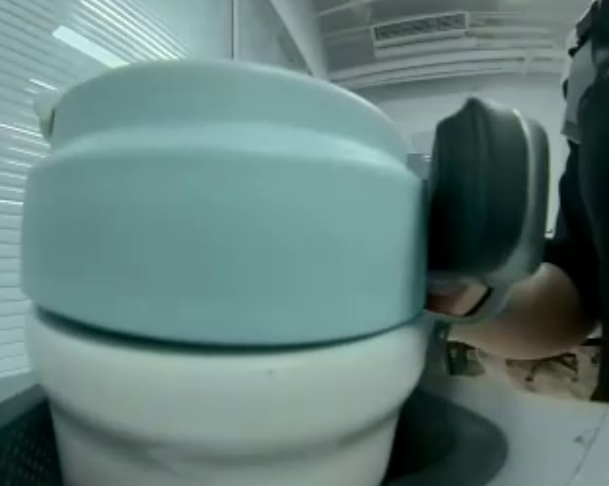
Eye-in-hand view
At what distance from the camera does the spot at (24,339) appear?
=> 30.2 cm
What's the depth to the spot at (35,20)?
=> 27.4 cm
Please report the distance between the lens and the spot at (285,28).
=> 156.9 cm
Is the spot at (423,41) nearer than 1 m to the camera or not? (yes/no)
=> no
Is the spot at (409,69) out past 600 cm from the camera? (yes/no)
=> no
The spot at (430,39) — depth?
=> 241.1 cm
